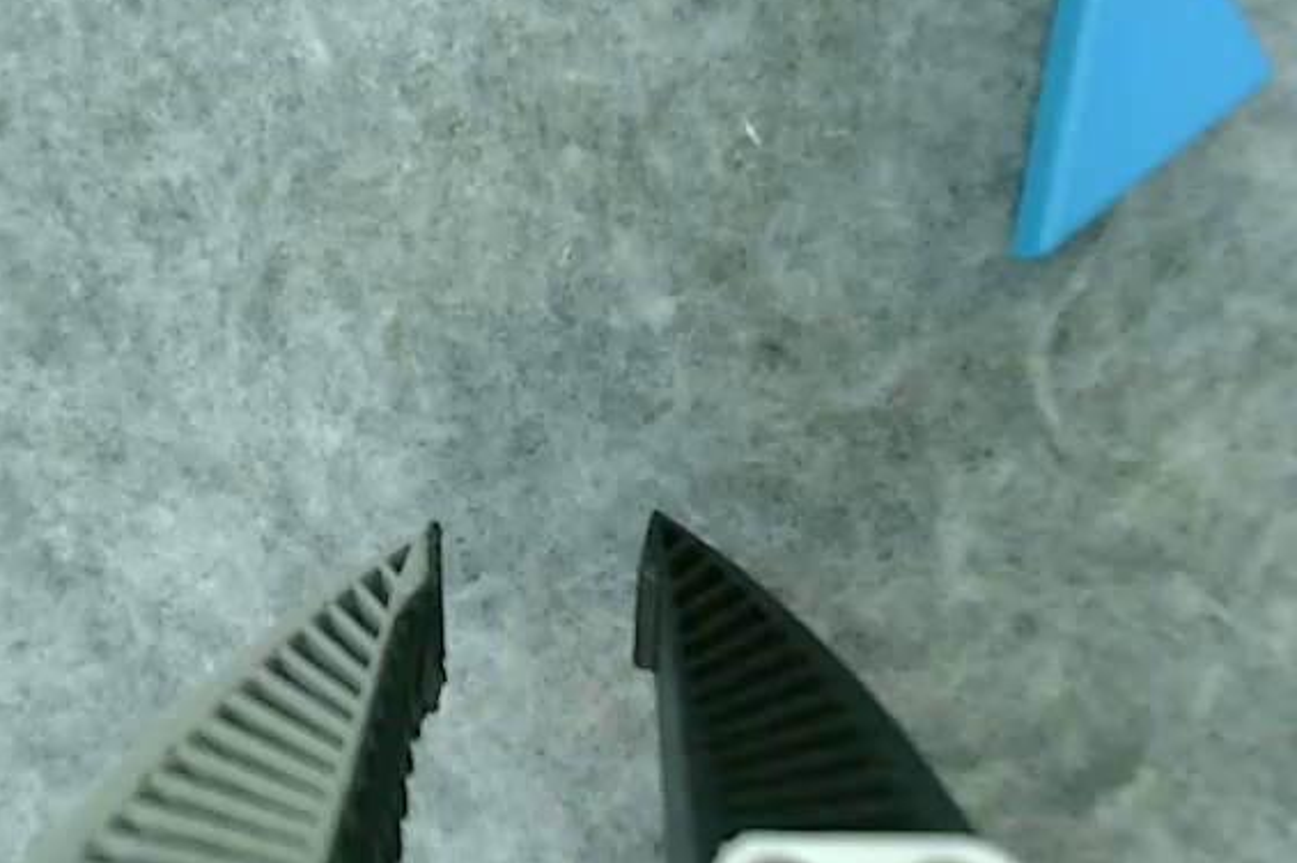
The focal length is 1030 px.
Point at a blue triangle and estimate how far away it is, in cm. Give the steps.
Position in the image: (1139, 72)
Opposite edges: (1045, 58), (1248, 96)
Span in pixels = √((1248 - 1045)² + (96 - 58)²) = 207 px
Physical span ≈ 2.3 cm
Distance = focal length · physical span / span in pixels = 1030 · 2.3 / 207 = 11.4 cm
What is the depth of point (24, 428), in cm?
13.3
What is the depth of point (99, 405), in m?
0.132
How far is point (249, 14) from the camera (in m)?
0.125
